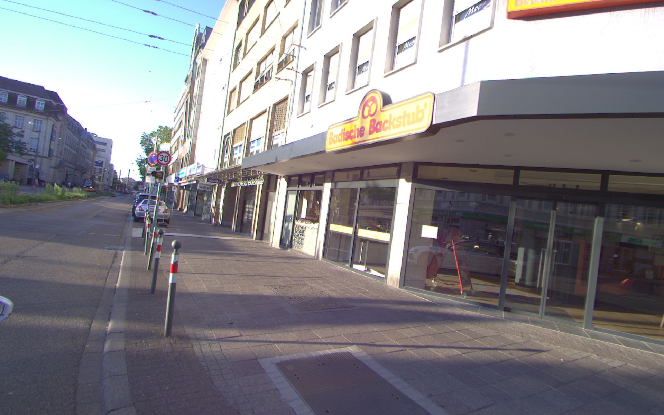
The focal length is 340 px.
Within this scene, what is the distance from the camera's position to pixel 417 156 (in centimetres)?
705

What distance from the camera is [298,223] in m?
12.2

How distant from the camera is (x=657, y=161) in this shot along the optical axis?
500 centimetres

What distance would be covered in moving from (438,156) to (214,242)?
29.5 ft

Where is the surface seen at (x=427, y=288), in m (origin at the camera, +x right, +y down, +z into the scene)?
(2.03, 1.49, 7.36)

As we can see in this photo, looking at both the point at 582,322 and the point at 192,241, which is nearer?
the point at 582,322

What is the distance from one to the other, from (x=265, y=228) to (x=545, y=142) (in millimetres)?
13027

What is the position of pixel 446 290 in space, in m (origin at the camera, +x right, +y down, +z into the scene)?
(2.53, 1.59, 7.66)

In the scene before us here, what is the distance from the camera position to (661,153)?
4629mm

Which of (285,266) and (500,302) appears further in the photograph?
(285,266)

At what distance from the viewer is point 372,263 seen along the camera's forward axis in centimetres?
1097

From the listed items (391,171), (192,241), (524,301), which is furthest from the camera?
(192,241)

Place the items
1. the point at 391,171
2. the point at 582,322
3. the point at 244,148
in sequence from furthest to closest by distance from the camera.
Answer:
the point at 244,148 > the point at 391,171 > the point at 582,322

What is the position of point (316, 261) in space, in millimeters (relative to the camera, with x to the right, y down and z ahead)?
(-484, 1221, 9622)

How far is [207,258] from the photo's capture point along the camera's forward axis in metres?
8.65

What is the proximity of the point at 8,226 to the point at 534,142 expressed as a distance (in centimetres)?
1326

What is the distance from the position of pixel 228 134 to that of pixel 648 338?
24305 mm

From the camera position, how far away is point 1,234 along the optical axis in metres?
8.47

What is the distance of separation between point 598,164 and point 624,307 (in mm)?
5138

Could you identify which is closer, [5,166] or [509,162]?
[509,162]

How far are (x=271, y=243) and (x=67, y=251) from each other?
7.39m

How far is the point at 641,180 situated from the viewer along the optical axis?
609cm

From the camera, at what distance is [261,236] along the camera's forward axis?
16253mm
